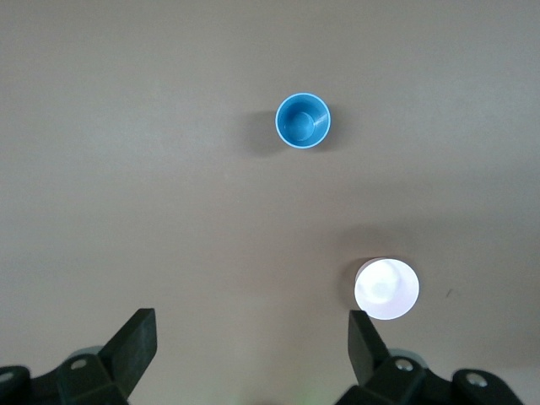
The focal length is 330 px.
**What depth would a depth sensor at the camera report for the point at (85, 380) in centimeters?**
Approx. 9.7cm.

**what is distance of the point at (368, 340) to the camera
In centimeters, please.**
Approx. 12.1cm.

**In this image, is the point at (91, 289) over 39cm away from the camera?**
Yes.

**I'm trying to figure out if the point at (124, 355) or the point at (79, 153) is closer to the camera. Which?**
The point at (124, 355).

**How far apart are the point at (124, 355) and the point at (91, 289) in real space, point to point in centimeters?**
Approx. 62.5cm.

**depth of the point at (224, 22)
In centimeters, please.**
Approx. 56.9cm.

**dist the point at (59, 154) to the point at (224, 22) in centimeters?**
Approx. 39.0cm.

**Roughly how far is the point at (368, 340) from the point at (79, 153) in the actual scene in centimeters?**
Approx. 64.6cm.

